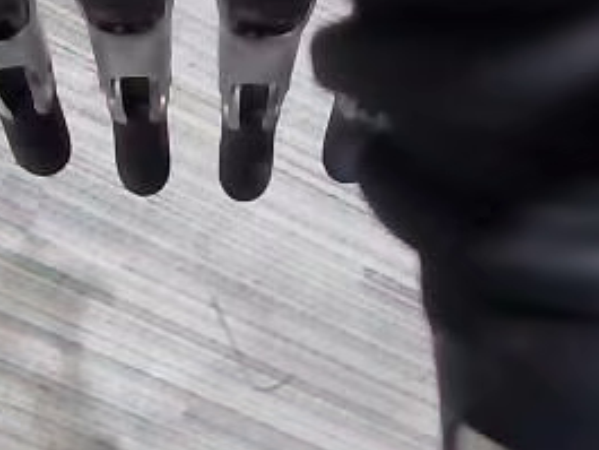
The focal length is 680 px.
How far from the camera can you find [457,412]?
0.263 ft

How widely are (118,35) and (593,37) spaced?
0.10 m

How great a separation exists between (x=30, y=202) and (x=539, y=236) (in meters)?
0.56

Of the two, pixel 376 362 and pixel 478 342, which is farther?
pixel 376 362

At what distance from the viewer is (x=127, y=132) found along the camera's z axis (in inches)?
6.74

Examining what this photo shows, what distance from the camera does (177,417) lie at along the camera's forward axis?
21.93 inches

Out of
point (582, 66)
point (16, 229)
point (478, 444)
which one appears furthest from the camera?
point (16, 229)

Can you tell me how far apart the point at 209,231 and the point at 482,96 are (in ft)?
1.84

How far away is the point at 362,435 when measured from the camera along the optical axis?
1.974 feet

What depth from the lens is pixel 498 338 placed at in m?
0.07

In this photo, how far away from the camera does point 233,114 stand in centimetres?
16.3

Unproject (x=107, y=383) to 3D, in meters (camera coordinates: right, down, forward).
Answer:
(-0.159, 0.131, 0.547)

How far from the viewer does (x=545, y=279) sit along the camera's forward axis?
0.07 metres

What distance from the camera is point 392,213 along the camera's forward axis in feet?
0.26

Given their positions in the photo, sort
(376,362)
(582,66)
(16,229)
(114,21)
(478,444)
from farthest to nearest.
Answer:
(376,362) → (16,229) → (114,21) → (478,444) → (582,66)

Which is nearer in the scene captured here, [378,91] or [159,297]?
[378,91]

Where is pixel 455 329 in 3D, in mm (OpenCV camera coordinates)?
(17, 11, 76)

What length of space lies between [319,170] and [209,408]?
0.806 ft

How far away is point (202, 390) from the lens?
57.0cm

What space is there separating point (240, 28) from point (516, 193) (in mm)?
82

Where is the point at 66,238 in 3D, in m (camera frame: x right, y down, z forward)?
(-0.197, 0.011, 0.572)

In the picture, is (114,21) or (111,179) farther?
(111,179)

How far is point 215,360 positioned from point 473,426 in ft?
1.70
